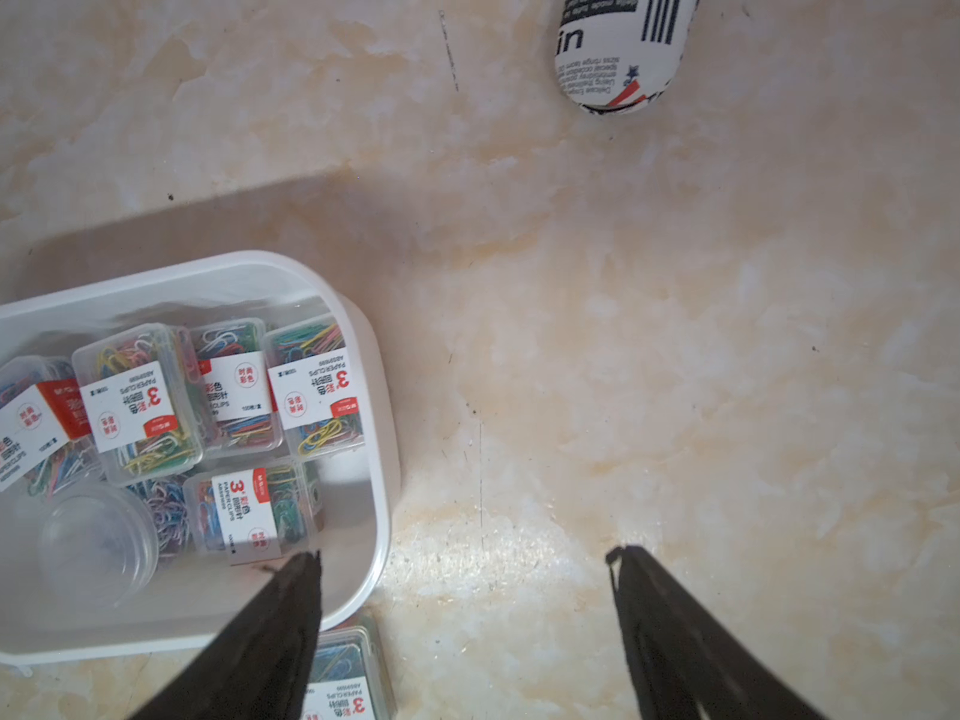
The fingertips would draw level with the round tub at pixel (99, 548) after a forward move of 7.9 cm.
Centering the tool tip on the round tub calls for a sideways translation of 18.8 cm to the left.
